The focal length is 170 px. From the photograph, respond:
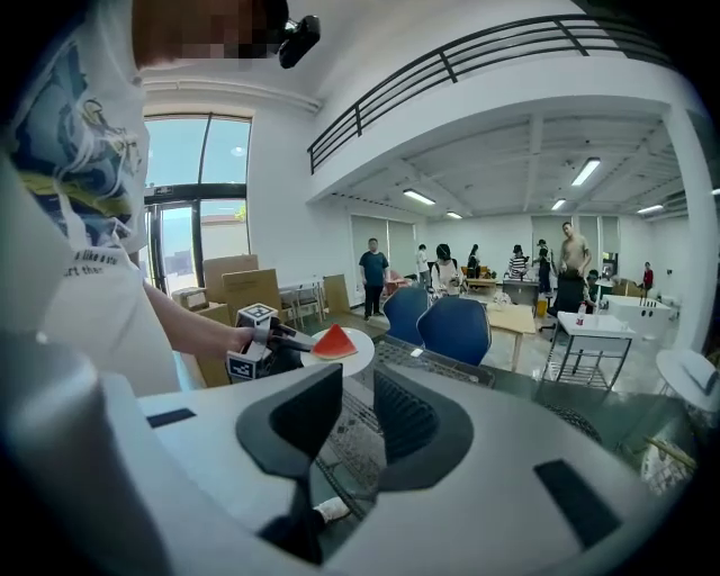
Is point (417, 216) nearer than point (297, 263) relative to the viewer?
No

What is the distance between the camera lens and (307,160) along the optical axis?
3.248 m

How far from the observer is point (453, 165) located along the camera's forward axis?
93.91 inches

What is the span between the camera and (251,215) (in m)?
2.741

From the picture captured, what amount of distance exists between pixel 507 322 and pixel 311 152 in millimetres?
4526

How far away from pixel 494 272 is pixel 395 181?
3.695m

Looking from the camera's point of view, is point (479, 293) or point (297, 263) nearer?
point (297, 263)

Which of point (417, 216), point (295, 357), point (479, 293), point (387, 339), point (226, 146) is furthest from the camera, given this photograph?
point (417, 216)

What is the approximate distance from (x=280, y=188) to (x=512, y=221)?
22.167 feet

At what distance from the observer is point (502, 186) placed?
9.336ft

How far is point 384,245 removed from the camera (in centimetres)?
515.2

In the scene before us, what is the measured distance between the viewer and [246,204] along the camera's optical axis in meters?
2.740

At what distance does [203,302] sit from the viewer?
1291 mm

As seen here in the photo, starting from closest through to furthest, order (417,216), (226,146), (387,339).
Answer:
(387,339)
(226,146)
(417,216)

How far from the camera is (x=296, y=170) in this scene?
3.135 metres

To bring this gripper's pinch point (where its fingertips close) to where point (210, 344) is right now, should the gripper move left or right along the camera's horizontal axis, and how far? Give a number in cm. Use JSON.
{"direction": "left", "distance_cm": 25.7}

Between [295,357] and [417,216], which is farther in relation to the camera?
[417,216]

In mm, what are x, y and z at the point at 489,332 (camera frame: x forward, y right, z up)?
(730, 677, -261)

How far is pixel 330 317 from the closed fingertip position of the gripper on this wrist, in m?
3.358

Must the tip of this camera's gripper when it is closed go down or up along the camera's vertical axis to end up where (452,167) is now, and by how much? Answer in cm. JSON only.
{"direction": "up", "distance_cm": 207.8}

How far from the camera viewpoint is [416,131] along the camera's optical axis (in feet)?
4.540

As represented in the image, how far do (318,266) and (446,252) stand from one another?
2.642 meters

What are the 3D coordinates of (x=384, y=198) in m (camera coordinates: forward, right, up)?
(4.276, 0.686, 2.247)

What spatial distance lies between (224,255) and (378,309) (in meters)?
3.313

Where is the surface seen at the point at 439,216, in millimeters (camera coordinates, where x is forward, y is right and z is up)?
(5971, 3115, 2531)

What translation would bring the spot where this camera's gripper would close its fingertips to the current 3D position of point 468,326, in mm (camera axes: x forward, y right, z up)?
(721, 614, -195)

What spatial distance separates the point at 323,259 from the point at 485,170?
3762mm
